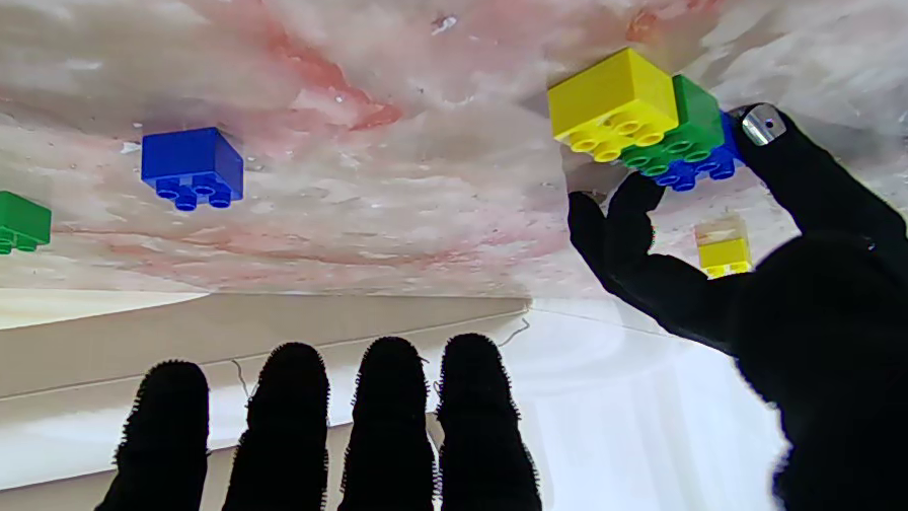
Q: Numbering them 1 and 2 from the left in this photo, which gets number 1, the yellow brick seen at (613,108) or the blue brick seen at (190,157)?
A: the blue brick
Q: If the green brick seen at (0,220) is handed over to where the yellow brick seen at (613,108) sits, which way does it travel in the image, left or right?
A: right
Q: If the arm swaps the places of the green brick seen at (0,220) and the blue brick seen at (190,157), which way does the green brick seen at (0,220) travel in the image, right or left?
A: right
